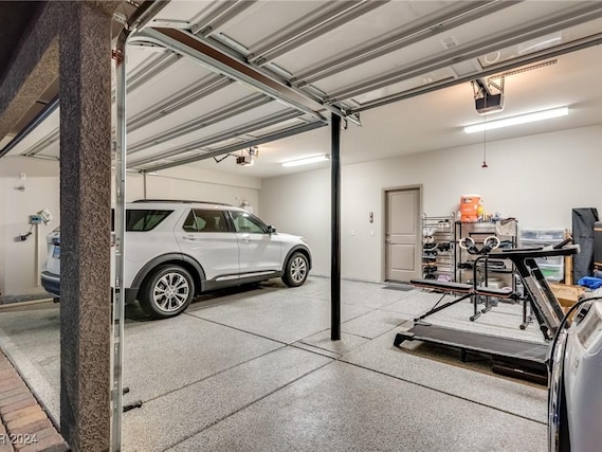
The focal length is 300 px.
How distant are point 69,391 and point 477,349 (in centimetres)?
287

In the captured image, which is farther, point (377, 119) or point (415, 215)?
point (415, 215)

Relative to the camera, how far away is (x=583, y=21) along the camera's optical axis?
1.61 m

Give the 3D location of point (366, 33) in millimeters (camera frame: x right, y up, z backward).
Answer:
(417, 1211, -1891)

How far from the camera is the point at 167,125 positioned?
395 cm

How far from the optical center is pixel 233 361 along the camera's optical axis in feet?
9.17

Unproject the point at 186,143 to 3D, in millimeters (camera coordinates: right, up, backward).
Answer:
(-1754, 1277, -4799)

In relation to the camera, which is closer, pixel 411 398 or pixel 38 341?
pixel 411 398

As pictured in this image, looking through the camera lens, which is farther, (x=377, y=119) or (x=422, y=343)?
(x=377, y=119)

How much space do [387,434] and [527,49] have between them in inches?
106

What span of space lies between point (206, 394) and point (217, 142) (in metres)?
3.43

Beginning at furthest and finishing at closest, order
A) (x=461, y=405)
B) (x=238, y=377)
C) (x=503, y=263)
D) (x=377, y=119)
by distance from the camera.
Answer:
(x=503, y=263)
(x=377, y=119)
(x=238, y=377)
(x=461, y=405)

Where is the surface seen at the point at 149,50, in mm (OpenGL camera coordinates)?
(-1033, 1208, -2146)

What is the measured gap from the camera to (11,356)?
9.70ft

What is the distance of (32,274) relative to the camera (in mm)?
5577

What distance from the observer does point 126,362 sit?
2843mm

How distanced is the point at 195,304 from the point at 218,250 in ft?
3.26

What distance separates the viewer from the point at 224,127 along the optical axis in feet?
12.9

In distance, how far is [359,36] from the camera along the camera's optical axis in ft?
6.32

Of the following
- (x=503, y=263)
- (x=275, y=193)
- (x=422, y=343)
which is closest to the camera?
(x=422, y=343)

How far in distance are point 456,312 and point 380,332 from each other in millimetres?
1510

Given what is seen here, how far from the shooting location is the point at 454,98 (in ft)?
11.8

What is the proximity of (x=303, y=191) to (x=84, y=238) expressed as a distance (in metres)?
7.05
